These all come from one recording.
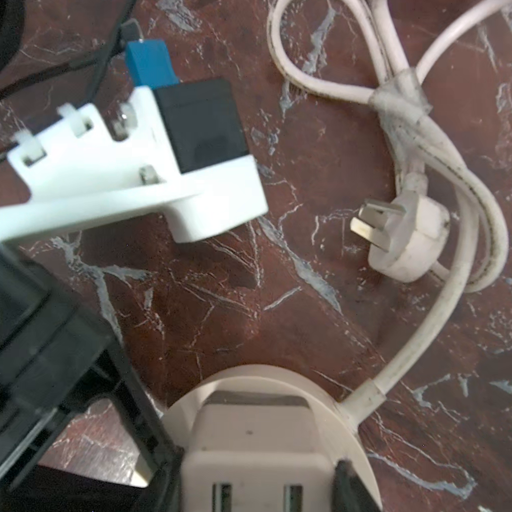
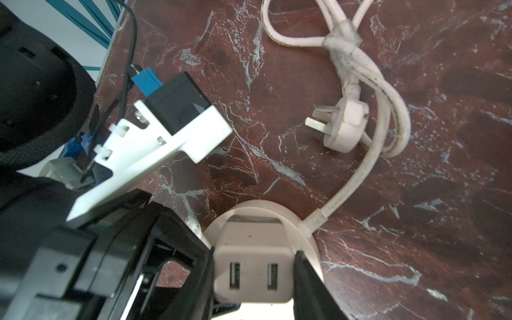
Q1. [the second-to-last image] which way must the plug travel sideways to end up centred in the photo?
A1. Left.

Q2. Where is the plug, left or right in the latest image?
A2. Right.

